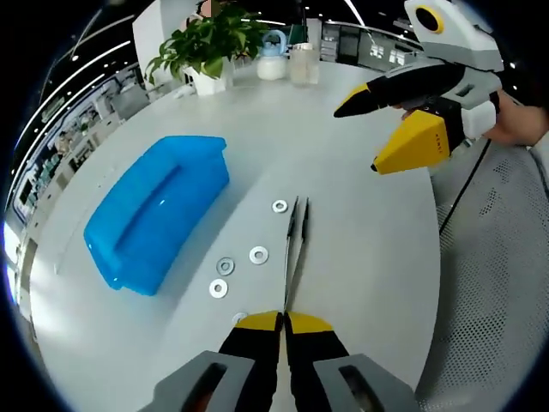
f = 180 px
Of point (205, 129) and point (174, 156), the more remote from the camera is point (205, 129).
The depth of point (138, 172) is 0.17 m.
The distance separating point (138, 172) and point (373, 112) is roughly 0.45 m.
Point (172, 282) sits 0.14 m from the camera.
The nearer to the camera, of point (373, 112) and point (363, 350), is point (363, 350).
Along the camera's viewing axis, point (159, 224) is 0.12 m out.
